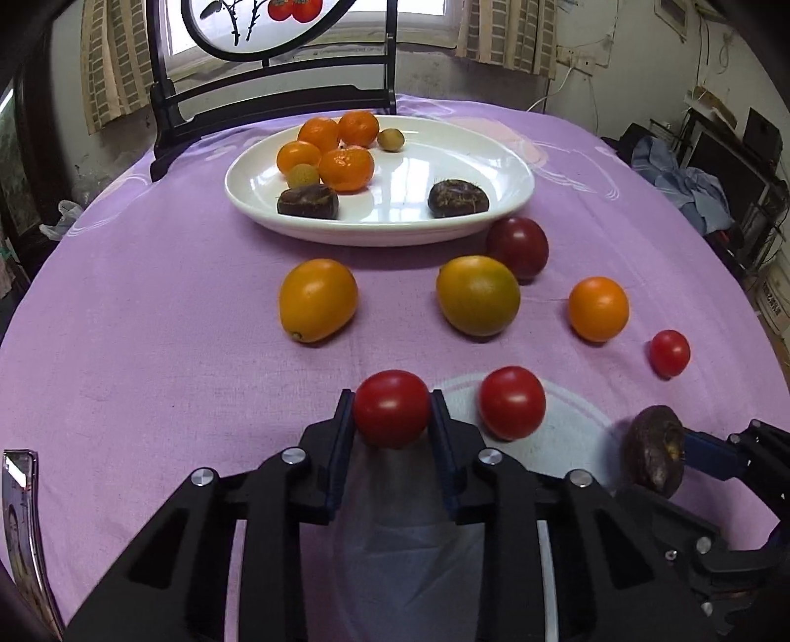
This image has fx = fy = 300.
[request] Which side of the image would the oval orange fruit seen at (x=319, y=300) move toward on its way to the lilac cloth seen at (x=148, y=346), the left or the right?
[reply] left
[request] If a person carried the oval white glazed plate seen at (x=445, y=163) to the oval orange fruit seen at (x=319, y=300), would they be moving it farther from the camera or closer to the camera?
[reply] closer
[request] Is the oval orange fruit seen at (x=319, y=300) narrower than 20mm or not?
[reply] no
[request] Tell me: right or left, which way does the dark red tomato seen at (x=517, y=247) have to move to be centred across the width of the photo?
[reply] left
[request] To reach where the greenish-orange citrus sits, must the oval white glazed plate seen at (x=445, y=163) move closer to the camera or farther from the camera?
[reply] closer
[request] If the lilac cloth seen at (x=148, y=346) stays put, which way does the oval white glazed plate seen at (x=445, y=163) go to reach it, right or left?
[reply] left
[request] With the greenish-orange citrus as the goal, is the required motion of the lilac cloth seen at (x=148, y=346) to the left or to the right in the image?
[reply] right
